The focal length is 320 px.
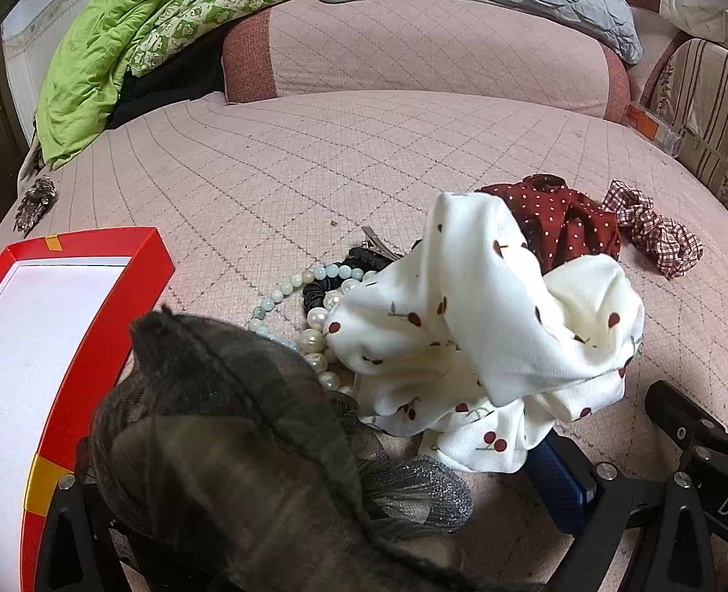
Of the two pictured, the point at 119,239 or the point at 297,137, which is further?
the point at 297,137

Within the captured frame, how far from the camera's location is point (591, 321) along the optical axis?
67 millimetres

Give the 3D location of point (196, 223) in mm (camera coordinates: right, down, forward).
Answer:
(-112, -50, 186)

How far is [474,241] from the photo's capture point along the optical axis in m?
0.057

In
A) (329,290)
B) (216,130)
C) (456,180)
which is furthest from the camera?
(216,130)

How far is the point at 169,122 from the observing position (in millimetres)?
362

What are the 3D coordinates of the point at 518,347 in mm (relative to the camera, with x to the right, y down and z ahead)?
(30, 10, 55)

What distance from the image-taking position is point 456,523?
7.6 centimetres

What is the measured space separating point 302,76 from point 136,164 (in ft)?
0.936

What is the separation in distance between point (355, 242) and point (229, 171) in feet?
0.474

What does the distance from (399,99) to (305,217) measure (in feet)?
0.901

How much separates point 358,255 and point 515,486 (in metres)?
0.120

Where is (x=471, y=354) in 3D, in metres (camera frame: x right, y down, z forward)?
(0.022, 0.012, 0.060)

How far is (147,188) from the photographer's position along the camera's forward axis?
0.231 m

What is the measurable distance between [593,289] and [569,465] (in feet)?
0.159

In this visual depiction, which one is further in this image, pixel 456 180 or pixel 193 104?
pixel 193 104

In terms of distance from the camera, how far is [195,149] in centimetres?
27.7

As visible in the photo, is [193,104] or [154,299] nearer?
[154,299]

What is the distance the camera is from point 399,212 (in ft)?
0.600

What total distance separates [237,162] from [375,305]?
0.779 ft

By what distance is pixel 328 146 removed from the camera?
0.247m

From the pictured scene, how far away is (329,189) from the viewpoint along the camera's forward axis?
7.90 inches

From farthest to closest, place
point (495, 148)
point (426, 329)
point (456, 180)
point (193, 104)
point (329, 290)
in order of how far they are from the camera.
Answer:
1. point (193, 104)
2. point (495, 148)
3. point (456, 180)
4. point (329, 290)
5. point (426, 329)
